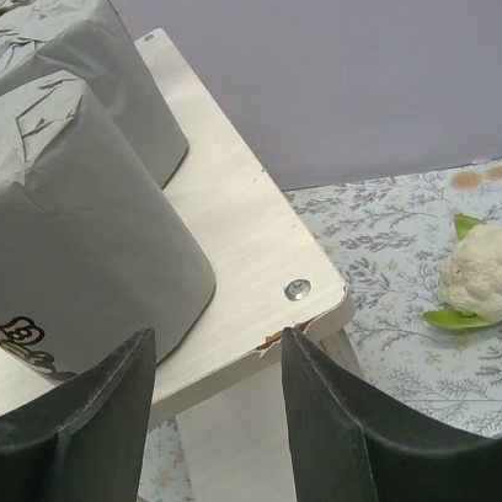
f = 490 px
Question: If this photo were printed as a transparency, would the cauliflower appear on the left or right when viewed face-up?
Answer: right

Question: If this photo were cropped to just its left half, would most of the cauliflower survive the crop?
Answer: no

